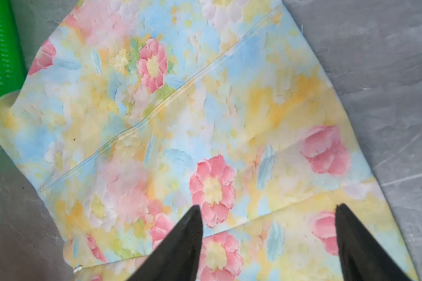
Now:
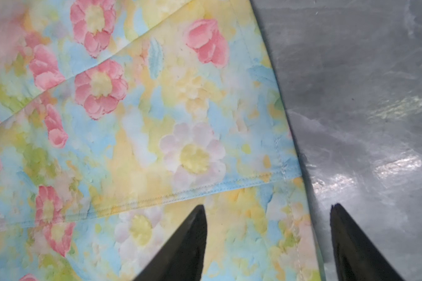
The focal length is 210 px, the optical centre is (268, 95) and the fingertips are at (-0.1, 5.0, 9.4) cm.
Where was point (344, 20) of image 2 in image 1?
out of view
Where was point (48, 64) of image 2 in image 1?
[167, 232]
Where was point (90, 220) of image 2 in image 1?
out of view
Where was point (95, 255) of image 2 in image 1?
out of view
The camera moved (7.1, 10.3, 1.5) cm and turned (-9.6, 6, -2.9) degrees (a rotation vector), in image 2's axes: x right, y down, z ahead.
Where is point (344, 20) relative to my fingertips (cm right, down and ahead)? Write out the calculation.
Same point in image 1: out of view, so can't triangulate
Depth ≈ 12.6 cm
Right of the camera ≈ 4.6 cm
Down from the camera ≈ -4.3 cm
From the fingertips = (right, down, depth) - fingertips = (4.6, -4.3, 12.6) - (-0.1, 5.0, 9.4) = (4.7, -9.3, 3.2) cm
If I closed now, would that point be between the fingertips? no
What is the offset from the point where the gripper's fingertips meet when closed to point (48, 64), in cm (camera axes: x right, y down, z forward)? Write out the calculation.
Same point in image 1: (167, 232)
Lens distortion: small, but non-square pixels can throw off triangulation
Depth ≈ 19.4 cm
Right of the camera ≈ -20.3 cm
Down from the camera ≈ -2.7 cm
From the fingertips = (right, down, depth) - fingertips = (-20.3, -2.7, 19.4) - (-0.1, 5.0, 9.4) = (-20.2, -7.7, 10.0) cm
If I closed now, would that point be between the fingertips? no
